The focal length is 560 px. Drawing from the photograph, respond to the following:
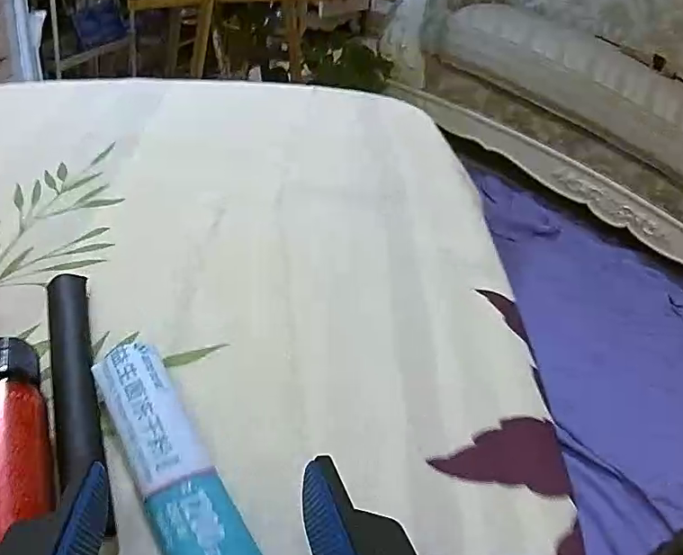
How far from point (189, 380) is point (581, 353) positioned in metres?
1.128

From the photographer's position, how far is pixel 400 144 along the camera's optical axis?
297mm

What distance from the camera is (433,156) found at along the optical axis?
0.292 meters

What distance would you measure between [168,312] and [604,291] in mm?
1335

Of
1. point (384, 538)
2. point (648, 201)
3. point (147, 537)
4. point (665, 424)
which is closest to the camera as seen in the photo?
point (384, 538)

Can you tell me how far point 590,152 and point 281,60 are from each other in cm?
87.7

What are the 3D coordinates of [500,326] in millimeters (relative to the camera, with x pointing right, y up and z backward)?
(59, -16, -197)

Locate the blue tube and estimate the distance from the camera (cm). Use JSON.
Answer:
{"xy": [196, 501], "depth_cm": 11.9}

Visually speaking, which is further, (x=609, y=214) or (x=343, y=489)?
(x=609, y=214)

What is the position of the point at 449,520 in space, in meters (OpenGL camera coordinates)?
(0.031, -0.062, -0.136)

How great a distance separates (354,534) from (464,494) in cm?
6.4

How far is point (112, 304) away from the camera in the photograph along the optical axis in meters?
0.176

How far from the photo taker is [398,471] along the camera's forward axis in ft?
0.476

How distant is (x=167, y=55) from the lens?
1.407m

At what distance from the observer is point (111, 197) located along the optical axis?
0.738ft

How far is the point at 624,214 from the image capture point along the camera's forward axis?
1424 mm

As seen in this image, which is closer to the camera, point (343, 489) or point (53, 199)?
point (343, 489)

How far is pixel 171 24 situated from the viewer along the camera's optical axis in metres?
1.327
